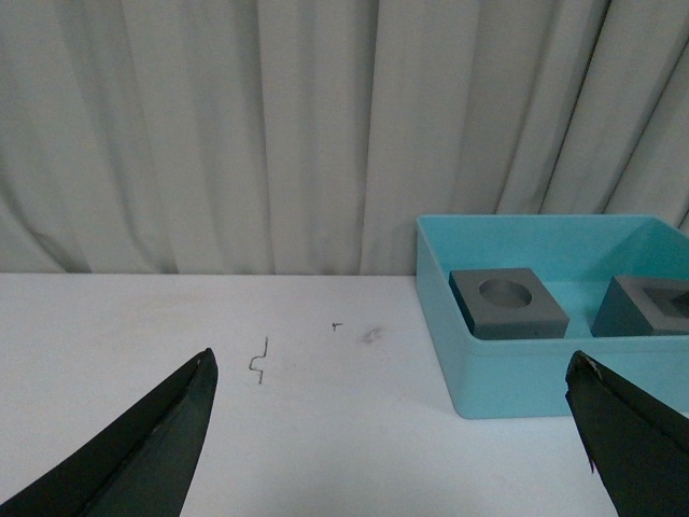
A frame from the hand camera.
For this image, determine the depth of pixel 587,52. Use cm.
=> Its depth is about 44.4 centimetres.
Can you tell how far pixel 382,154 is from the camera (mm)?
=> Looks like 485 millimetres.
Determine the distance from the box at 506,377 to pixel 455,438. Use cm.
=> I'd say 7.3 centimetres.
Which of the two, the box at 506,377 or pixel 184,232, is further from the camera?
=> Pixel 184,232.
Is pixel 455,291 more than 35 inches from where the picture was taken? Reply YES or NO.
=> NO
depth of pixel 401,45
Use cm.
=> It's 41.9 centimetres away.
